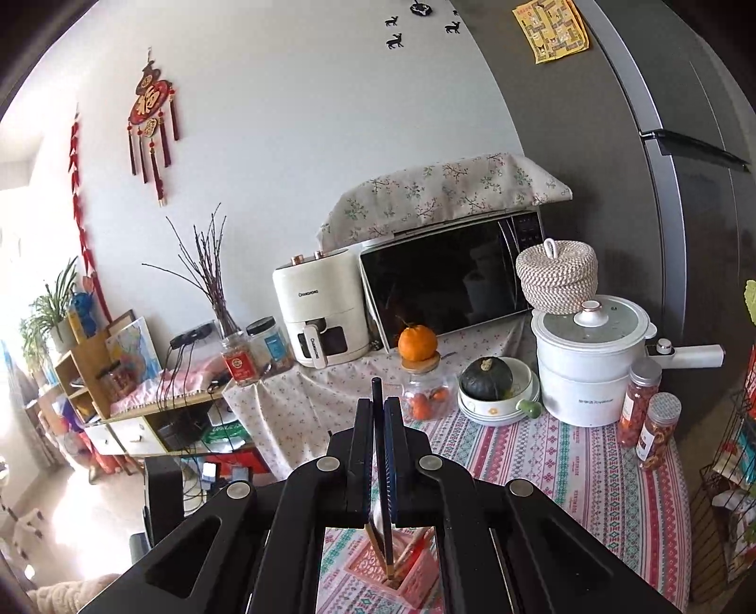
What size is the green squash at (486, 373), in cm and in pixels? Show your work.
Physical span ~ 8.3 cm
Edge pixels: (486, 356), (486, 401)
Span in the image = 401 - 356 = 45 px
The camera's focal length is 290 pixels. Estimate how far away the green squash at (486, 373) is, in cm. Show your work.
Depth = focal length * physical span / span in the image = 290 * 8.3 / 45 = 53.5 cm
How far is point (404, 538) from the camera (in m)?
0.274
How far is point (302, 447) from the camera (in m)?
0.802
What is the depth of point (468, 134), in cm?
78.1
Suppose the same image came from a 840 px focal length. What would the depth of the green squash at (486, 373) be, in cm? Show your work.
Depth = focal length * physical span / span in the image = 840 * 8.3 / 45 = 154.9 cm
